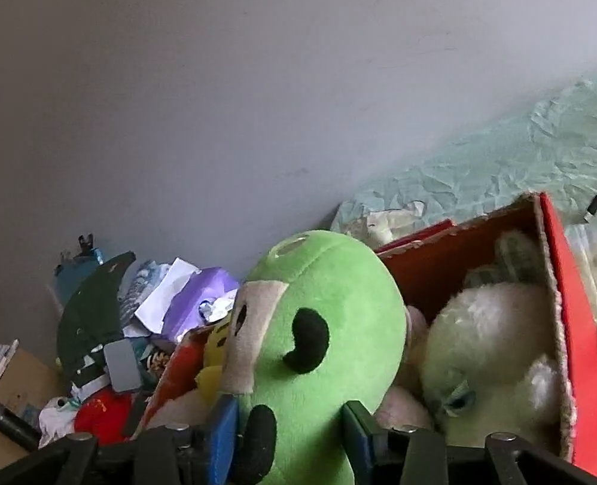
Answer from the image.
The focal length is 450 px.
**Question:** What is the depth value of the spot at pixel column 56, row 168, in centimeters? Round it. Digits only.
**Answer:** 85

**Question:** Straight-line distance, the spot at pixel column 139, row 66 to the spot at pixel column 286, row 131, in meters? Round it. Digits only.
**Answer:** 0.27

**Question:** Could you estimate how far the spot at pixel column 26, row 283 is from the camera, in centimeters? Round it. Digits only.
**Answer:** 121

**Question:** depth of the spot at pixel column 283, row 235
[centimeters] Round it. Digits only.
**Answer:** 80

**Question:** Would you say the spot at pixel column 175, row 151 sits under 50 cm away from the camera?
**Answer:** no

